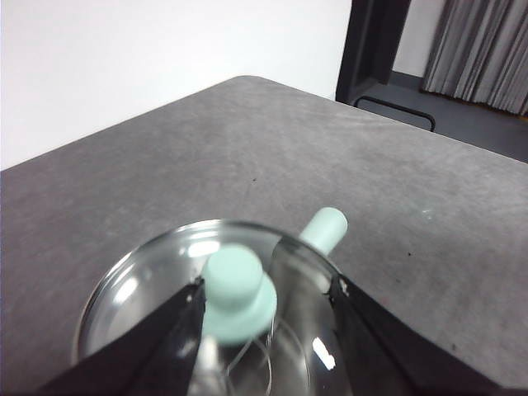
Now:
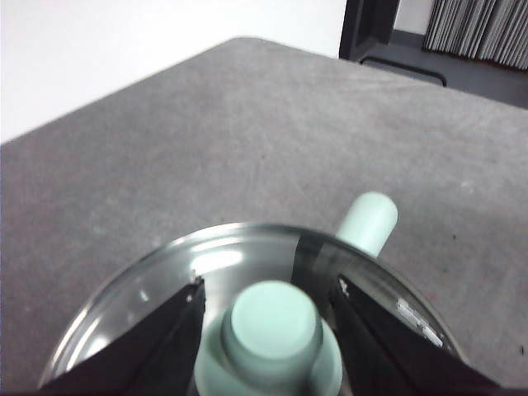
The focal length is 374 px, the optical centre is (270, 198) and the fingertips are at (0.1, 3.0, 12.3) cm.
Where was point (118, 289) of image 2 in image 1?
[127, 263]
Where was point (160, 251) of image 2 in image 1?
[162, 237]
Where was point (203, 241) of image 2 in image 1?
[197, 234]
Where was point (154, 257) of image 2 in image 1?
[157, 241]
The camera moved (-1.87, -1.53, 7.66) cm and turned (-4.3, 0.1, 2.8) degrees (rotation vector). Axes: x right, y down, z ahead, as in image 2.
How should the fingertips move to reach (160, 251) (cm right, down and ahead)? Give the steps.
Match in image 1: (162, 237)
Lens distortion: small
With the camera's turn undone = (162, 237) rotated by (4.3, -0.1, -2.8) degrees = (163, 214)
Disparity in y = 214 - 251 = -37 px
Pixels from centre = 214 - 198 = 16 px
Depth = (focal length · move down - pixels from centre · move ahead) / disparity = (374 · (-1.53) - 16 · 7.66) / (-37) = (-572.22 - 122.56) / (-37) = -694.78 / (-37) = 18.8 cm
Right of the camera = (x - centre x) · depth / focal length = (160 - 270) · 18.8 / 374 = -5.5 cm
Down from the camera = (y - centre y) · depth / focal length = (251 - 198) · 18.8 / 374 = 2.7 cm
From the fingertips = (right, down, depth) - fingertips = (-5.5, 2.7, 18.8) - (0.1, 3.0, 12.3) = (-5.6, -0.3, 6.5) cm
Would closing now pinch that exact spot? no
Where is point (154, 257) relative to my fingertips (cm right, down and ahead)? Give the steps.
Match in image 1: (157, 241)
Lens distortion: small
With the camera's turn undone = (157, 241) rotated by (4.3, -0.1, -2.8) degrees = (159, 218)
Disparity in y = 218 - 257 = -39 px
Pixels from centre = 218 - 198 = 20 px
Depth = (focal length · move down - pixels from centre · move ahead) / disparity = (374 · (-1.53) - 20 · 7.66) / (-39) = (-572.22 - 153.2) / (-39) = -725.42 / (-39) = 18.6 cm
Right of the camera = (x - centre x) · depth / focal length = (154 - 270) · 18.6 / 374 = -5.8 cm
Down from the camera = (y - centre y) · depth / focal length = (257 - 198) · 18.6 / 374 = 2.9 cm
From the fingertips = (right, down, depth) - fingertips = (-5.8, 2.9, 18.6) - (0.1, 3.0, 12.3) = (-5.9, -0.1, 6.3) cm
Would closing now pinch that exact spot? no
